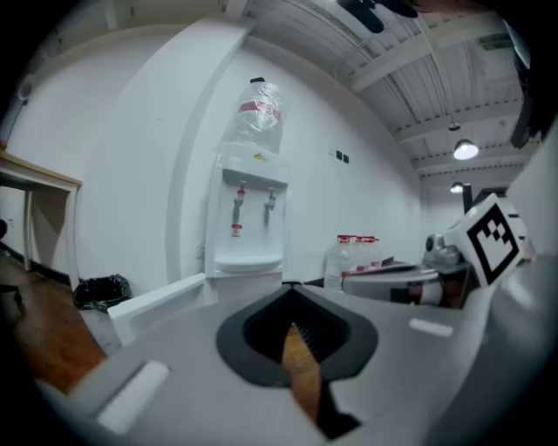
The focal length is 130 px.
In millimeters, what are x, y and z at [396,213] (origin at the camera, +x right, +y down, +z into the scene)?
(1982, -140, 1873)

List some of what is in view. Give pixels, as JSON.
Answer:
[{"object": "door", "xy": [157, 300]}]

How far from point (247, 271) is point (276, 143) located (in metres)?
0.532

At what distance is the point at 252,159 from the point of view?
40.0 cm

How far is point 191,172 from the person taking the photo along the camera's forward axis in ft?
2.158

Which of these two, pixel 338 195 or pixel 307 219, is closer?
pixel 307 219

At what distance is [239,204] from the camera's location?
0.418m

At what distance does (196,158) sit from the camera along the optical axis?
2.189 ft

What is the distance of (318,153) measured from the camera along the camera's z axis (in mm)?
1074

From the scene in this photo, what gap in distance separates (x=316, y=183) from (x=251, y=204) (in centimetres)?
76.4

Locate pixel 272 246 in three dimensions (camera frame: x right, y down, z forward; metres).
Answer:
(-0.038, 0.090, 0.476)

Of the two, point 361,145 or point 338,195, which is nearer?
point 338,195

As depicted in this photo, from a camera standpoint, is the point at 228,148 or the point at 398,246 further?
the point at 398,246

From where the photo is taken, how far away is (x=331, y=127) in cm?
117.8

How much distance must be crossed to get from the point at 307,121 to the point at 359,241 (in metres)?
1.207

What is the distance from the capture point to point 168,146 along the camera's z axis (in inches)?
15.84

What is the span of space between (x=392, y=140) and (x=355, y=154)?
2.054 m

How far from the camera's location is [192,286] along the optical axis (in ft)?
0.941
